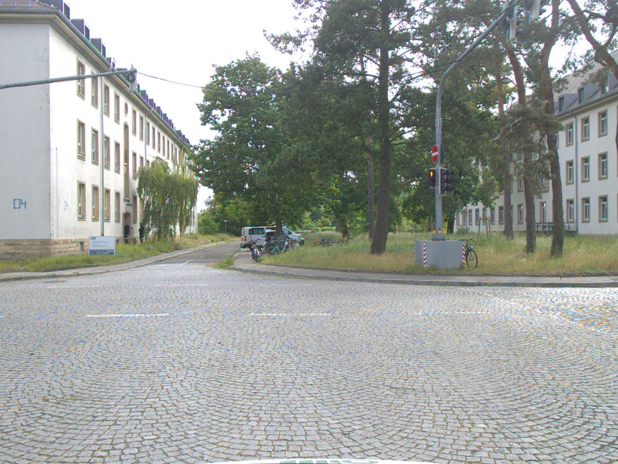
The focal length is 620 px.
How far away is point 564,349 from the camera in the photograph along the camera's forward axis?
26.6ft

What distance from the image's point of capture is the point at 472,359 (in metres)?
7.57

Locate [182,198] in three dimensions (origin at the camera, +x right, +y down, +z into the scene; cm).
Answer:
(-1032, -258, 5049)

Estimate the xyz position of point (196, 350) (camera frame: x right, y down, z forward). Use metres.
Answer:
(-1.44, 1.43, 7.92)

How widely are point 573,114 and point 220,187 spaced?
36939mm

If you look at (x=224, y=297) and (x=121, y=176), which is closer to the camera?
(x=224, y=297)

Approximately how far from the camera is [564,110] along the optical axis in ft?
202

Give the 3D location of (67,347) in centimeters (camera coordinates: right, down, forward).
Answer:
(-323, 148, 830)

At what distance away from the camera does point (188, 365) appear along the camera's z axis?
712 centimetres

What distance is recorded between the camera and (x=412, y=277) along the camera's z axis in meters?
20.0

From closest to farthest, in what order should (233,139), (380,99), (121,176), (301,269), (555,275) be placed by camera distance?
(555,275)
(301,269)
(380,99)
(233,139)
(121,176)

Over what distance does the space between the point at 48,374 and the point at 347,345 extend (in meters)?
3.73

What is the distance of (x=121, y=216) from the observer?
4695 centimetres

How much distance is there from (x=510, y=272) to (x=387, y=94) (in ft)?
40.2

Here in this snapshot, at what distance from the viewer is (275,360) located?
7325 mm

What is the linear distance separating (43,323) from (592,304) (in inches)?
413

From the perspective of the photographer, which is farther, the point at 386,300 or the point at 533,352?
the point at 386,300

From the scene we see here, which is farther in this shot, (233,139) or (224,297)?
(233,139)

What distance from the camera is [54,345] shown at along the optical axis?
831 cm

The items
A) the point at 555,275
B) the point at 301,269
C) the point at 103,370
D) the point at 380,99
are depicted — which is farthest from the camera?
the point at 380,99

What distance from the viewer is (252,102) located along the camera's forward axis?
40.2 meters

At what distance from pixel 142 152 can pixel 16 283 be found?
124ft

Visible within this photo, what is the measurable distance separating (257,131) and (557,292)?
26.2 metres
